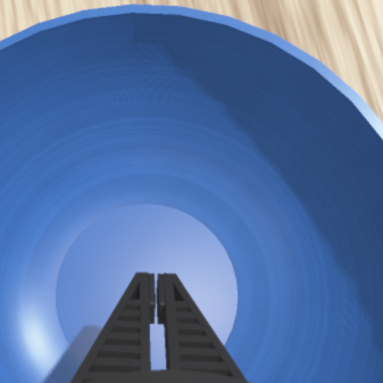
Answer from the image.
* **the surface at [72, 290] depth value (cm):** 23.5
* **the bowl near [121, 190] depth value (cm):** 24.1
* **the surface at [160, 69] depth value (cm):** 21.4
